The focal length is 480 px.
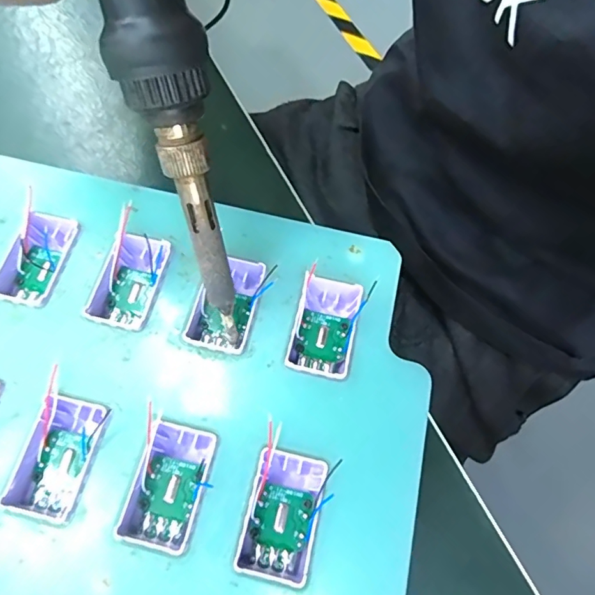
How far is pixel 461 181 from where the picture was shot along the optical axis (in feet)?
1.111

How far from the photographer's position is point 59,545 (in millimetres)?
123

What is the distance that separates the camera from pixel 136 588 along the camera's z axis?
119 mm

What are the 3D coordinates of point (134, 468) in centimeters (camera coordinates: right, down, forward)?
(-4.5, 4.7, 13.1)

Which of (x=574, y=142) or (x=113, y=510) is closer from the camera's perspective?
(x=113, y=510)

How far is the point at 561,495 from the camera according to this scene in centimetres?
120.0

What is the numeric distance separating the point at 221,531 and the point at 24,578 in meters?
0.050

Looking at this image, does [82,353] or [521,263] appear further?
[521,263]

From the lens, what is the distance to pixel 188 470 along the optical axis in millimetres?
138

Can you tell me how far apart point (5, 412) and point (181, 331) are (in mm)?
54

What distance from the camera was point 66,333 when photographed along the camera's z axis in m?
0.145

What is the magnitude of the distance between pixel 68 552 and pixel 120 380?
0.045 metres

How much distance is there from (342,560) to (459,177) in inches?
11.18

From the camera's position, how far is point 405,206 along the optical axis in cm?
35.9

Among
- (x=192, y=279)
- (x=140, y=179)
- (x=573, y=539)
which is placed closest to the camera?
(x=192, y=279)

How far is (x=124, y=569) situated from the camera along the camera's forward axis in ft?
0.397

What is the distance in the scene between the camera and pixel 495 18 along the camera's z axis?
0.233 m

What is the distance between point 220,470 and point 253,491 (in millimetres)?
11

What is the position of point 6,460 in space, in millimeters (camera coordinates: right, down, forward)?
(-80, 45, 130)

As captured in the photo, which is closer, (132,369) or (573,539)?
(132,369)

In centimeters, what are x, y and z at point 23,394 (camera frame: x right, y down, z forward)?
(-8.0, 2.8, 13.8)

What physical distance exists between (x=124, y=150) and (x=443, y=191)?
21.8cm

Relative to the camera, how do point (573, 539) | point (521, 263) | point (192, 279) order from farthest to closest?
point (573, 539)
point (521, 263)
point (192, 279)
